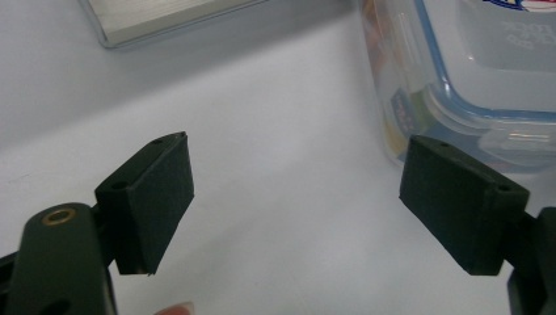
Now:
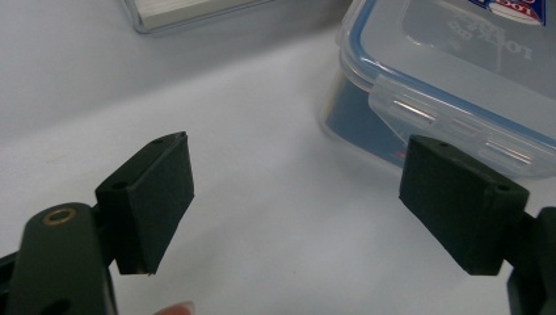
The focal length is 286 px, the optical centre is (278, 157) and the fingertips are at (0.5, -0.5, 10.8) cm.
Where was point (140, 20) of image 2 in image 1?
[105, 36]
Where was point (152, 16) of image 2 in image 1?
[117, 31]
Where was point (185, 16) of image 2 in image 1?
[151, 29]
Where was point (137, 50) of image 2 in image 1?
[104, 65]
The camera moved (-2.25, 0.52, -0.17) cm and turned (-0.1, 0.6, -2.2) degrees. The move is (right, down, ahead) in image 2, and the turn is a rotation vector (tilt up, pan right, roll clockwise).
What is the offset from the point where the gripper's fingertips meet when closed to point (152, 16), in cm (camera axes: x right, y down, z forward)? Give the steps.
Same point in image 1: (117, 31)
Lens distortion: small
Corrected for the turn = (117, 31) rotated by (0.1, -0.6, 2.2) degrees = (118, 23)
Shift in x = 118 - 152 = -34 px
Pixels from centre = 118 - 278 = -160 px
Depth = (focal length * move right - pixels from centre * move ahead) / shift = (286 * (-2.25) - (-160) * (-0.17)) / (-34) = (-643.5 - 27.2) / (-34) = -670.7 / (-34) = 19.7 cm
Right of the camera ~ -8.7 cm
Down from the camera ~ -9.9 cm
From the fingertips = (right, down, depth) - fingertips = (-8.7, -9.9, 19.7) - (0.5, -0.5, 10.8) = (-9.2, -9.4, 8.9) cm
Is that point where the fingertips would close? no
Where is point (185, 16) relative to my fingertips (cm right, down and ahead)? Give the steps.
Same point in image 1: (151, 29)
Lens distortion: small
Corrected for the turn = (151, 29) rotated by (0.1, -0.6, 2.2) degrees = (152, 23)
Shift in x = 152 - 185 = -33 px
Pixels from centre = 152 - 278 = -126 px
Depth = (focal length * move right - pixels from centre * move ahead) / shift = (286 * (-2.25) - (-126) * (-0.17)) / (-33) = (-643.5 - 21.42) / (-33) = -664.92 / (-33) = 20.1 cm
Right of the camera = (x - centre x) * depth / focal length = (185 - 278) * 20.1 / 286 = -6.5 cm
Down from the camera = (y - centre y) * depth / focal length = (16 - 157) * 20.1 / 286 = -9.9 cm
From the fingertips = (right, down, depth) - fingertips = (-6.5, -9.9, 20.1) - (0.5, -0.5, 10.8) = (-7.0, -9.4, 9.3) cm
Is that point where the fingertips would close? no
